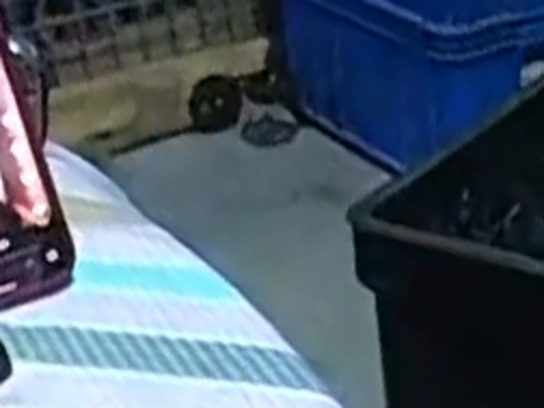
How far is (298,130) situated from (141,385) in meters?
2.39

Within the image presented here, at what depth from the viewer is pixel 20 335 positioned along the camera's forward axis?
479mm

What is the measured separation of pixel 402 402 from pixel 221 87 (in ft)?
6.11

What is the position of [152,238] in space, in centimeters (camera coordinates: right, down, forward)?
(-5.0, 1.4, 54.9)

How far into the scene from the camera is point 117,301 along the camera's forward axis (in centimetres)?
50.3

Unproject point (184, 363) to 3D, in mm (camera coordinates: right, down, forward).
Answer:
(-30, 55, 458)

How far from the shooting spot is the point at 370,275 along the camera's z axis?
0.92 meters

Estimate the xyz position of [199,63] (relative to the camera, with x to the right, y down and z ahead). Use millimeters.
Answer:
(-162, -316, 2947)

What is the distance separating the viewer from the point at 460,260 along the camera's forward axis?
0.85 metres

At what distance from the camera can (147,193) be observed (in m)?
2.77

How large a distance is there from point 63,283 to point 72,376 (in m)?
0.07

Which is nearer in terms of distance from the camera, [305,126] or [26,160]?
[26,160]

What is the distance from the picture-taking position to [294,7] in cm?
261.6

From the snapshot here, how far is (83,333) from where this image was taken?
0.48 metres

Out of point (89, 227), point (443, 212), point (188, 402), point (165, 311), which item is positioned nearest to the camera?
point (188, 402)

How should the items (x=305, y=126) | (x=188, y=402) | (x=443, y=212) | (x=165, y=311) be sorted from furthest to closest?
(x=305, y=126), (x=443, y=212), (x=165, y=311), (x=188, y=402)

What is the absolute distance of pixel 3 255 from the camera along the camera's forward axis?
50.0 centimetres

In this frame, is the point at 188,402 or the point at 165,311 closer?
the point at 188,402

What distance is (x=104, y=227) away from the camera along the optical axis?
55.6cm

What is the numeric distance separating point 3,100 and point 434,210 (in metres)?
0.48

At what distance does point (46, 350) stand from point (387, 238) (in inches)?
17.12

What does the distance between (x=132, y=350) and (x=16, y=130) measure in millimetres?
101
